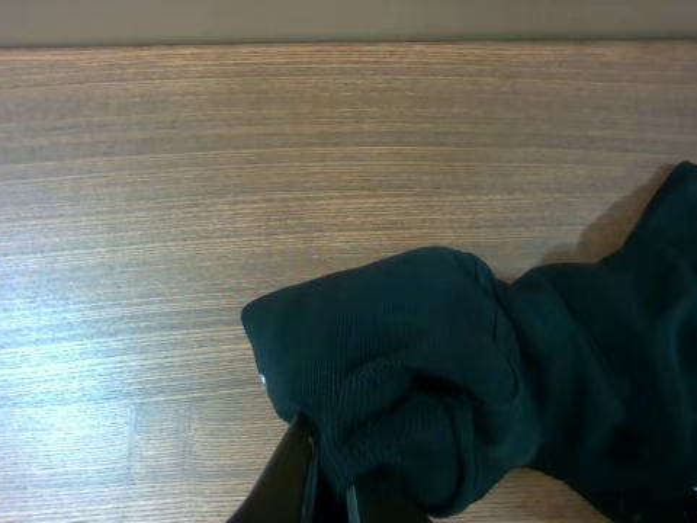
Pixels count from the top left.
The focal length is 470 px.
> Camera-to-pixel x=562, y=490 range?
Its depth is about 31.8 cm.
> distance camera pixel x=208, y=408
It's about 31.7 cm away.
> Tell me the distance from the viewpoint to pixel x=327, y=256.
That's 34.9 cm.
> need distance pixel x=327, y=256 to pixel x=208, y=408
Roughly 13.5 cm in a straight line.
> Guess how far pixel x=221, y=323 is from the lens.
33.2 cm.
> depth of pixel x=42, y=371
Maybe 31.6 cm.
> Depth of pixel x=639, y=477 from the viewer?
Somewhere near 29.9 cm.
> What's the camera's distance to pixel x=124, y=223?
34.5 cm.
